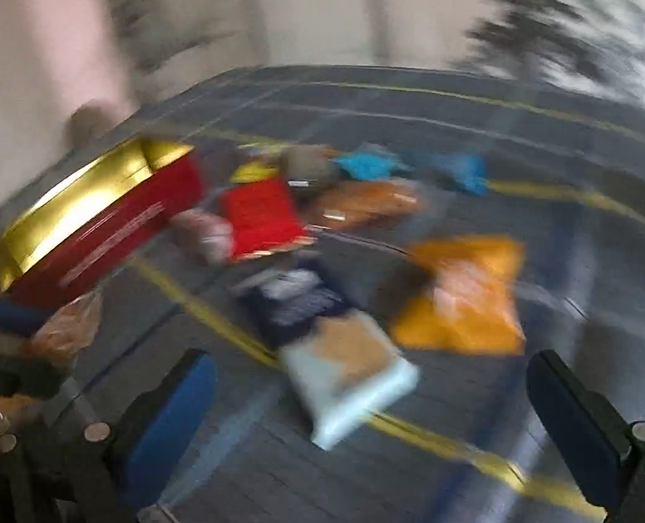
Question: How far away from the viewer does the navy packet seen at [296, 301] sit? Use a full sentence.
Answer: From the lens, the navy packet seen at [296, 301] is about 22 centimeters away.

Question: Estimate how far the point at [504, 274] lies from the orange packet seen at [464, 291] in the physical scene. Use a full sentence.
Answer: The 3D distance between the orange packet seen at [464, 291] and the point at [504, 274] comes to 3 centimeters.

Question: Give me the range from the camera to the orange packet seen at [464, 291]. Use a full sentence.
Answer: From where the picture was taken, the orange packet seen at [464, 291] is about 19 centimeters away.

Question: camera to the point at [424, 451] distance pls
Use a full sentence.
Answer: In this image, the depth of the point at [424, 451] is roughly 15 centimeters.

Question: Along the viewing direction, how far away is the point at [381, 419]? Use a full sentence.
Answer: From the look of it, the point at [381, 419] is 17 centimeters from the camera.

Question: Which is farther out, the point at [643, 114] or the point at [504, 274]? Use a full sentence.
Answer: Comparing the point at [643, 114] with the point at [504, 274], the object at greater depth is the point at [643, 114].

